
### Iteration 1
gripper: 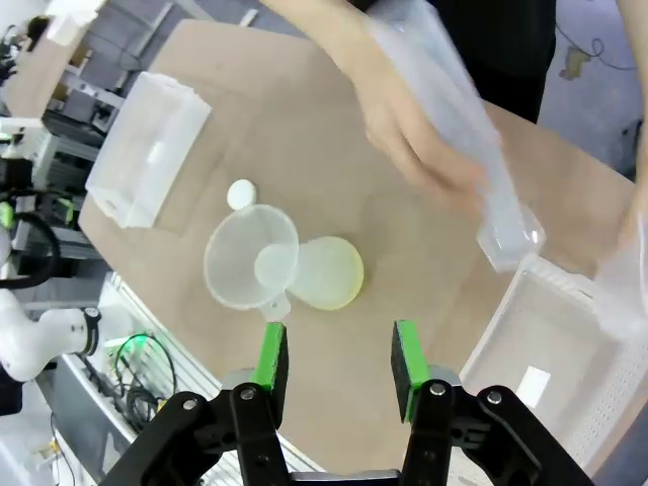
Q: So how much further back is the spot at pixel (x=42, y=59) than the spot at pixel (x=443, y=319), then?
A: 0.750 metres

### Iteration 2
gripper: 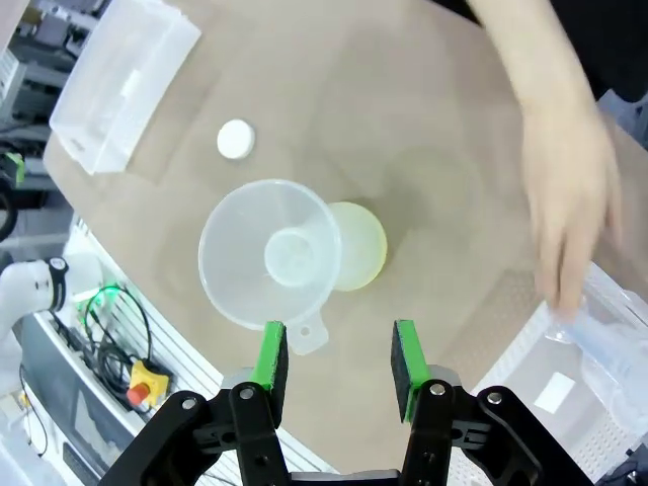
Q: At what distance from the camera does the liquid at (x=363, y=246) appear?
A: 0.419 metres
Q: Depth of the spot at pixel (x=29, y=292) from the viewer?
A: 0.562 metres
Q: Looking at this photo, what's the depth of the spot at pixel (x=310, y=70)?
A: 0.440 metres

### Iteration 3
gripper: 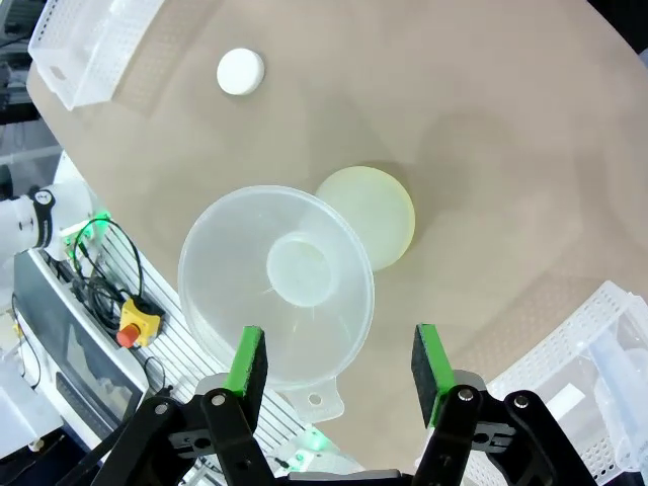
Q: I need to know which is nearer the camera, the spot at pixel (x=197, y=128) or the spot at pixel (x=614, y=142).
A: the spot at pixel (x=614, y=142)
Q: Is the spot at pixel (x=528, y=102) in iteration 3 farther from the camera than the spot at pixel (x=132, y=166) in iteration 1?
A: no
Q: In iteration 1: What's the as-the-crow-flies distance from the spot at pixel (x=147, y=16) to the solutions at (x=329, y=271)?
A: 3.096 metres
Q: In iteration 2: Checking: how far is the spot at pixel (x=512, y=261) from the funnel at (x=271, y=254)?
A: 0.274 metres
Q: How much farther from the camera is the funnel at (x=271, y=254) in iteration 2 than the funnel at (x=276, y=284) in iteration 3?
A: 0.062 metres
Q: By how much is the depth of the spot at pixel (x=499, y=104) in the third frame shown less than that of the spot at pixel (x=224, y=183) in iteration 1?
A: 0.330 metres
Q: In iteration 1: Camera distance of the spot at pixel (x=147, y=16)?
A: 2.363 metres
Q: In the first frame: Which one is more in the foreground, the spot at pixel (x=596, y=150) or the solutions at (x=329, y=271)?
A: the solutions at (x=329, y=271)
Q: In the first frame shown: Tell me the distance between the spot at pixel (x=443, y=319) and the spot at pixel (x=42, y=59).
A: 1.992 metres
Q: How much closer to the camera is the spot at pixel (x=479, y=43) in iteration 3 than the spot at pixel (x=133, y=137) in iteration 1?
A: 0.443 metres
